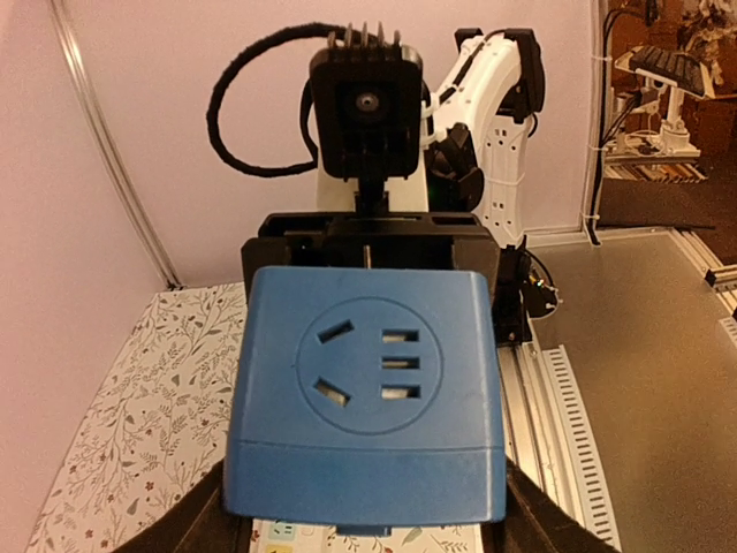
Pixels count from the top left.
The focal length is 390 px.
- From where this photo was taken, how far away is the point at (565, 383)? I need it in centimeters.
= 51.1
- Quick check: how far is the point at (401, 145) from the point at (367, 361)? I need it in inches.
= 3.3
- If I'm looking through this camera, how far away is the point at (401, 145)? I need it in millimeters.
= 135
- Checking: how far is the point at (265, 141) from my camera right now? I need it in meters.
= 0.732
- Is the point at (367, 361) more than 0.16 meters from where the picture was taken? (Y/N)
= N
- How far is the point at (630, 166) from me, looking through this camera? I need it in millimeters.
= 1387
